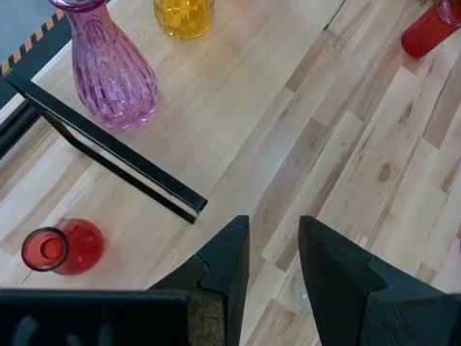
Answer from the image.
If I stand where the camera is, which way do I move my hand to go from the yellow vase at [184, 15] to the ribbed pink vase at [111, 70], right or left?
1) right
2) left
2

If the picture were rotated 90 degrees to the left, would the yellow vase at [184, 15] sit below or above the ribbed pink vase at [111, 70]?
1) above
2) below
1

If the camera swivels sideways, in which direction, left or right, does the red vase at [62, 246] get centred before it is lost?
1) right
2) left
2

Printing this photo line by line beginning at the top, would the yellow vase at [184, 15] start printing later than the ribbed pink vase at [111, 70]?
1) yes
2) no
2

